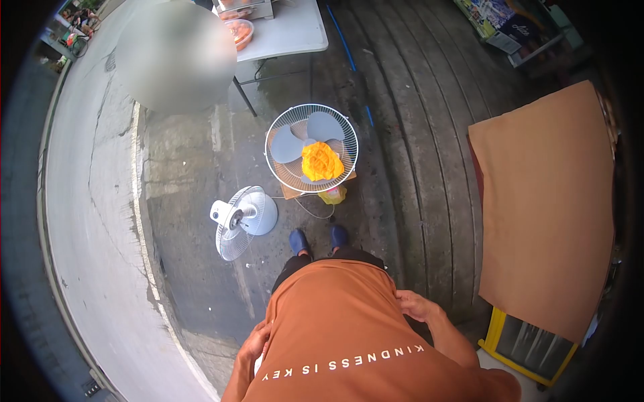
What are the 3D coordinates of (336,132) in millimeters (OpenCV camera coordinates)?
(114, -313, 947)

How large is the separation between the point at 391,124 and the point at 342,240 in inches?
35.70

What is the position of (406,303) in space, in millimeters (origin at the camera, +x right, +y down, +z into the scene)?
(235, 264, 435)

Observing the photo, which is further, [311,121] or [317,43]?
[311,121]

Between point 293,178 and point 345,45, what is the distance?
133.3 centimetres

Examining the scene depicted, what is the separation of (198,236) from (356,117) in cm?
152.2

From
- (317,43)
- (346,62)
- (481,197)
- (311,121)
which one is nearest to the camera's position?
(317,43)

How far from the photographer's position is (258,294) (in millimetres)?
1395

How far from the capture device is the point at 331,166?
92.6 cm

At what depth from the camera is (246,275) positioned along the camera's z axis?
140.5 centimetres

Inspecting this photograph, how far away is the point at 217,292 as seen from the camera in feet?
4.758

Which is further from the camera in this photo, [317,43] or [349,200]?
[349,200]

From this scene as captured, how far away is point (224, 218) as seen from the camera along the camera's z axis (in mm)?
948

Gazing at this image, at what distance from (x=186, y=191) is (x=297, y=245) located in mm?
1030

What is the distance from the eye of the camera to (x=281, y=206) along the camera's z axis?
1.426 metres

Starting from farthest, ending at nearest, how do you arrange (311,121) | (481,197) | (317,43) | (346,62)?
(346,62) → (481,197) → (311,121) → (317,43)

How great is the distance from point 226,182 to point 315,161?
0.821 metres

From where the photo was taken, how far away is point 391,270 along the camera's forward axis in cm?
138.2

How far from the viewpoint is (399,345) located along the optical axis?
208mm

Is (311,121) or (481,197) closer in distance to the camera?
(311,121)

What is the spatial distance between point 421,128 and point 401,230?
0.760 m

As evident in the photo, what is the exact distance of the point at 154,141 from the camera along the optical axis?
5.055ft

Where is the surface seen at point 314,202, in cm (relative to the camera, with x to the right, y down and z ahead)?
(1.2, 2.8, 141.8)
